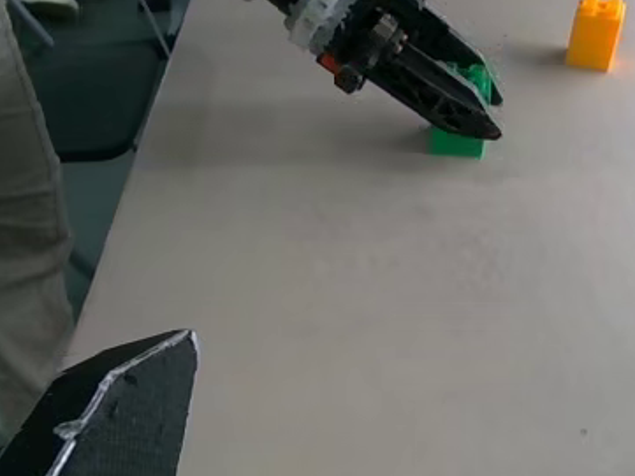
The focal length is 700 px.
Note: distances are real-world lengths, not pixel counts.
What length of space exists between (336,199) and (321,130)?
0.07 m

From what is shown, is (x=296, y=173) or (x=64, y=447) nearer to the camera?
(x=64, y=447)

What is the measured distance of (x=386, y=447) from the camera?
23.0 centimetres

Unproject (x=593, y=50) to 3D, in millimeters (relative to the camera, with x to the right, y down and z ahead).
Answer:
(183, -125, 445)

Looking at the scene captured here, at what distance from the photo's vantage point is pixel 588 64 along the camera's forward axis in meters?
0.45

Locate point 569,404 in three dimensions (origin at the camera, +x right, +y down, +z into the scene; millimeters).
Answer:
(91, 60, 239)

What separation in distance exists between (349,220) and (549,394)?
0.13 meters

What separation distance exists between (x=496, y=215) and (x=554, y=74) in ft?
0.54

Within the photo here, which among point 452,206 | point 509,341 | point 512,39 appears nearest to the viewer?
point 509,341

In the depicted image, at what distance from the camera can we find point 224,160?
0.38 m

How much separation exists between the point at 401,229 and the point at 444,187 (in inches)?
1.64

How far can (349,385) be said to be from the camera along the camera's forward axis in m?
0.25

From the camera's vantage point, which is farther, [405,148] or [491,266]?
[405,148]

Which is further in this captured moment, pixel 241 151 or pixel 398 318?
pixel 241 151

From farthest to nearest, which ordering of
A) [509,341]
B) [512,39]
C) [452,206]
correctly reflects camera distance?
[512,39] > [452,206] > [509,341]

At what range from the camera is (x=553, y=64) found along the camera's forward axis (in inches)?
18.01

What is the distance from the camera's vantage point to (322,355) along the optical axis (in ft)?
0.87

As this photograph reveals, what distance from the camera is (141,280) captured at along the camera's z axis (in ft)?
1.00

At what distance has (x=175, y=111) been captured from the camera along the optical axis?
423 mm

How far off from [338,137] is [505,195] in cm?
10.0

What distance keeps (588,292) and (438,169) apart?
0.360ft

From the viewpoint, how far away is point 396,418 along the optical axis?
239 millimetres

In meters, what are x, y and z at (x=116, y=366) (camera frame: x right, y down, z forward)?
(-0.023, 0.015, 0.081)
